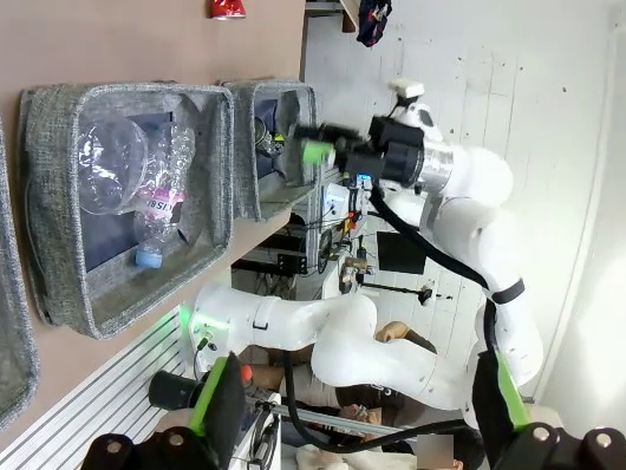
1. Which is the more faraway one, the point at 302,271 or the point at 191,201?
The point at 302,271
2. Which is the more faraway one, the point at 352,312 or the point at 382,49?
The point at 382,49
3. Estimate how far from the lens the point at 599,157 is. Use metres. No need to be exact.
2.9 m
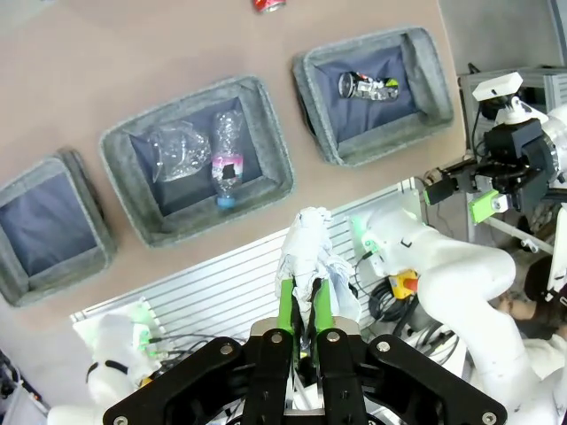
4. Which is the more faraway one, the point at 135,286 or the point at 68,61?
The point at 135,286
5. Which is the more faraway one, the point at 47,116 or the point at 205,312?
The point at 205,312
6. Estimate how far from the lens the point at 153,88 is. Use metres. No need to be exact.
0.5 m
